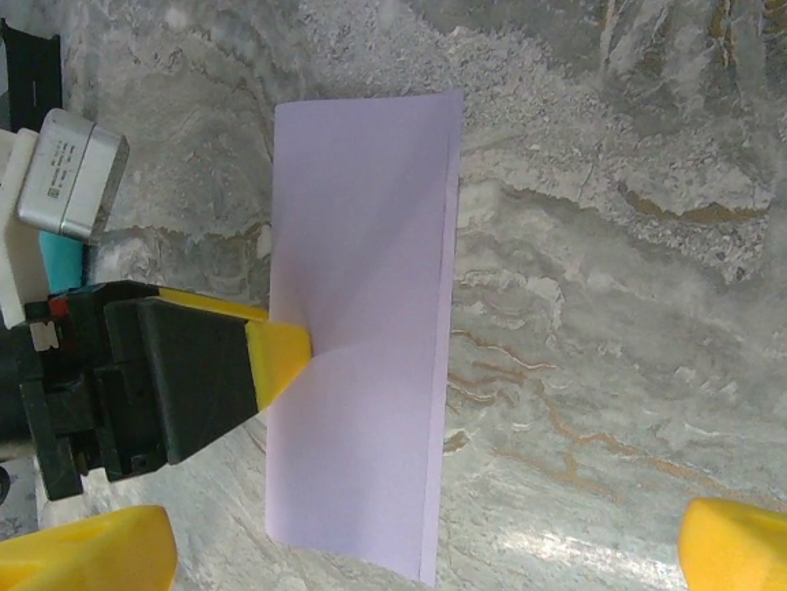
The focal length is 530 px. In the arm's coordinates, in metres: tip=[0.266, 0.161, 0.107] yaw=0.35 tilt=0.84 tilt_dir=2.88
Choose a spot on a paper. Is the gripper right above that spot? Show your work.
Paper: at (366, 313)
Spot straight below the gripper: (630, 439)
Gap right in the picture ≈ -0.114 m
Gap up in the picture ≈ 0.043 m
Picture right, in the arm's axes = (cos(yaw), sin(yaw)) = (cos(0.35), sin(0.35)) = (0.939, 0.343)
Picture up, in the arm's axes = (-sin(yaw), cos(yaw)) = (-0.343, 0.939)
Move = gap right × picture right + gap up × picture up = -0.114 × (0.939, 0.343) + 0.043 × (-0.343, 0.939) = (-0.122, 0.001) m
New position = tip + move = (0.266, 0.161) + (-0.122, 0.001) = (0.144, 0.162) m
Distance to move = √((-0.122)² + 0.001²) = 0.122 m
Lined up (within 0.02 m)? 0.122 ≥ 0.02, so no
